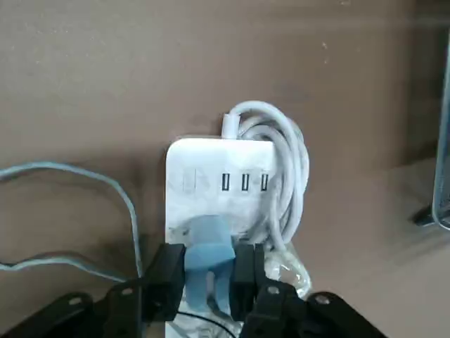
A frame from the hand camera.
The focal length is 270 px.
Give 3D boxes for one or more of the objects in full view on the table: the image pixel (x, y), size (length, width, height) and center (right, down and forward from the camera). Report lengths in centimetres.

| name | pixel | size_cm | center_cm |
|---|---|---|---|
| white power strip | [228, 178] | [7.2, 7.0, 4.4] | [-0.8, 1.4, 19.8] |

